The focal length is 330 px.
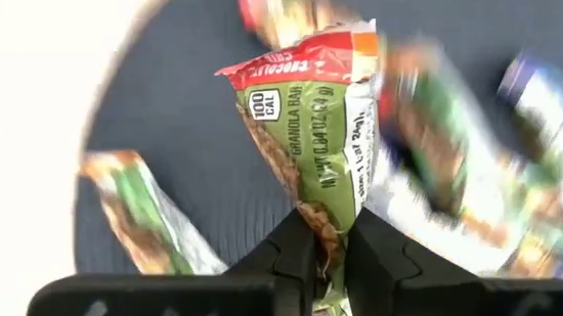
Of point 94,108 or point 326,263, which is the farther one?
point 94,108

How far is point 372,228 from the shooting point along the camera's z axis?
3.15 inches

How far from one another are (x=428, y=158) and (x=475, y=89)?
7.0 centimetres

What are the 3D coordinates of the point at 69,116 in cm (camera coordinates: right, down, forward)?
(-11.1, -2.2, 17.8)

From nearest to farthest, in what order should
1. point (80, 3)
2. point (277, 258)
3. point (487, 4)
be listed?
point (277, 258) → point (80, 3) → point (487, 4)

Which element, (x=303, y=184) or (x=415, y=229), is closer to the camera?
(x=303, y=184)

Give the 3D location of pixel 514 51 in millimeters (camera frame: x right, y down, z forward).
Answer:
(160, -73, 217)

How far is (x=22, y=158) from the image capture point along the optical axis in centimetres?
17.6

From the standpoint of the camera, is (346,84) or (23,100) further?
(23,100)

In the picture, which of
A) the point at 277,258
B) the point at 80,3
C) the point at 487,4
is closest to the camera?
the point at 277,258

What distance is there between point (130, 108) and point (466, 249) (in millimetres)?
199

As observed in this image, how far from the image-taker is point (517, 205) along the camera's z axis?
0.204 m

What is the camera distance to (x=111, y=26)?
17.6 centimetres

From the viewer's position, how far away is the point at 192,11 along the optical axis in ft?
0.587

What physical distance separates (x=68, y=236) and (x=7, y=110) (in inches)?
2.78

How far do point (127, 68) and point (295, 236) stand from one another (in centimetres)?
14.6

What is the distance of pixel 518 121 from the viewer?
208 mm

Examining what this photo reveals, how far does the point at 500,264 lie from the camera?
0.183 m

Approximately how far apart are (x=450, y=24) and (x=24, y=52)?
0.243 meters

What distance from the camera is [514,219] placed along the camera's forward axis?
0.200 m

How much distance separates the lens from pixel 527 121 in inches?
7.95

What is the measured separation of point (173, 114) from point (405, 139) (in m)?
0.132

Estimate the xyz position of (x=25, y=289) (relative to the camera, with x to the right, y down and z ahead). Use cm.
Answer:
(-13.5, 7.0, 18.1)
